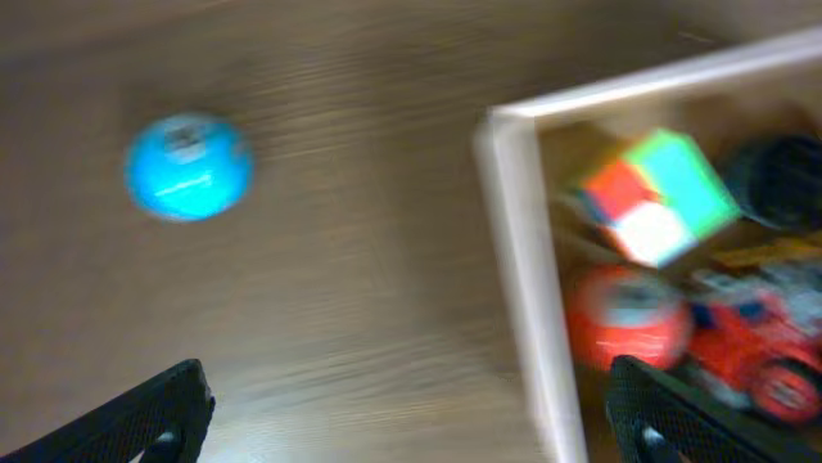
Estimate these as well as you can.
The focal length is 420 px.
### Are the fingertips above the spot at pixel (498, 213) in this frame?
No.

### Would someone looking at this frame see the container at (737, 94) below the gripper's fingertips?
No.

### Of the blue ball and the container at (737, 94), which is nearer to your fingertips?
It's the blue ball.

